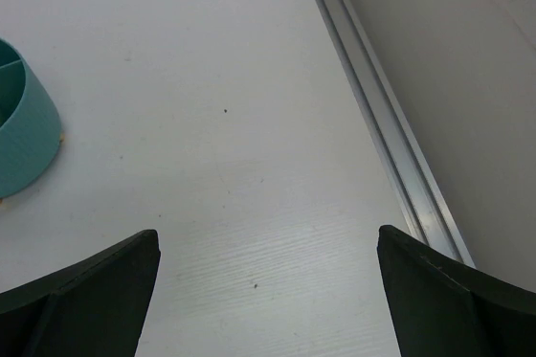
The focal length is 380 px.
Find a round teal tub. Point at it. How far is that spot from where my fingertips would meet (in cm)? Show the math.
Where the fingertips would meet: pixel (268, 235), depth ≈ 14.9 cm
Round teal tub: pixel (16, 121), depth ≈ 32.4 cm
Ahead = object depth − fingertip depth = 32.4 − 14.9 = 17.5 cm
Right of the fingertips ≈ -22.4 cm
Down from the fingertips ≈ -7.6 cm
Straight-line distance = √(ahead² + right² + down²) = √(17.5² + (-22.4)² + (-7.6)²) = 29.4 cm
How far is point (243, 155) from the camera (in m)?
0.422
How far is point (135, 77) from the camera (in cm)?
45.7
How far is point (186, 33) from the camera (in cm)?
49.3
